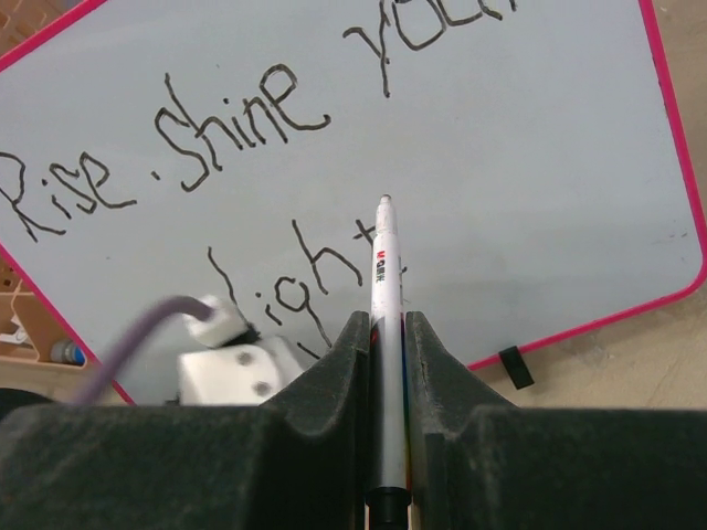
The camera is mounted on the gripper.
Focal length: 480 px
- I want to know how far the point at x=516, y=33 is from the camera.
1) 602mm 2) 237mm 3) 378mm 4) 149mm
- 2
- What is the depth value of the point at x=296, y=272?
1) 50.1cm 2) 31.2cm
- 2
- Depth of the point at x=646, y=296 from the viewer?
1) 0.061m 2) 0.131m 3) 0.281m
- 3
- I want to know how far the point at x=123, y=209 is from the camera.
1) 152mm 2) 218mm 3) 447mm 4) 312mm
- 4
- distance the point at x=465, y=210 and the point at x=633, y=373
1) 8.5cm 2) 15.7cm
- 2
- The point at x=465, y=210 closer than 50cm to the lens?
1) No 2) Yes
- 2
